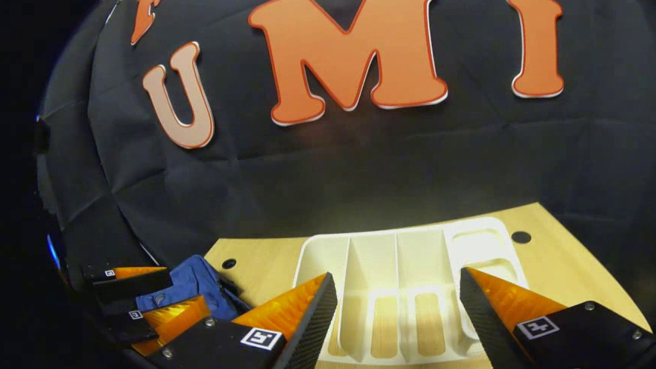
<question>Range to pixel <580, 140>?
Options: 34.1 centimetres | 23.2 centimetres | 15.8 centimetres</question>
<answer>34.1 centimetres</answer>
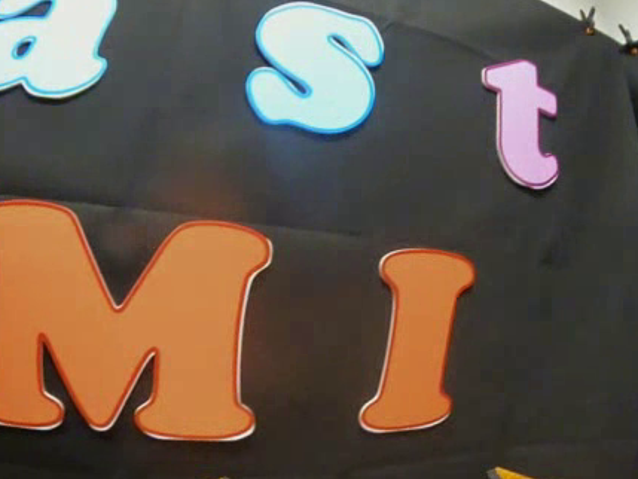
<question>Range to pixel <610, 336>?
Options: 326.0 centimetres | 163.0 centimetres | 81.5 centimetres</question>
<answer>81.5 centimetres</answer>
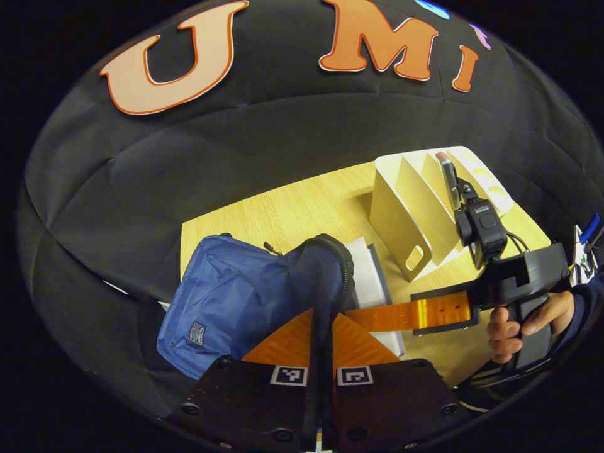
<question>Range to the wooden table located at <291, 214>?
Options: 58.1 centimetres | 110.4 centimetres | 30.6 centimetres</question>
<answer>58.1 centimetres</answer>
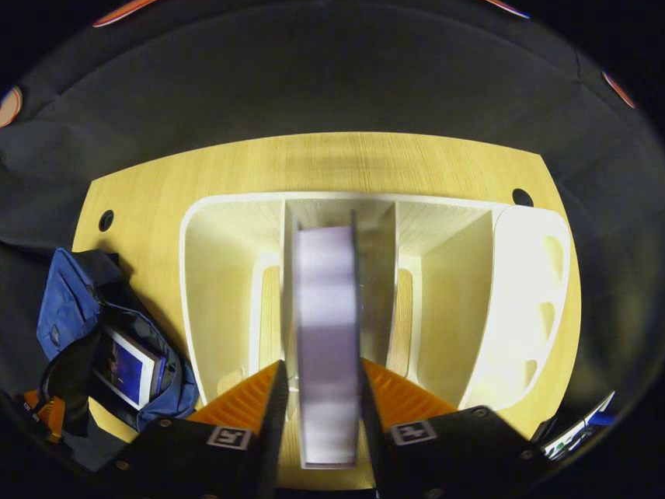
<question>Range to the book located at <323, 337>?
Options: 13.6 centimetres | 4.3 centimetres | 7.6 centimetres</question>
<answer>13.6 centimetres</answer>
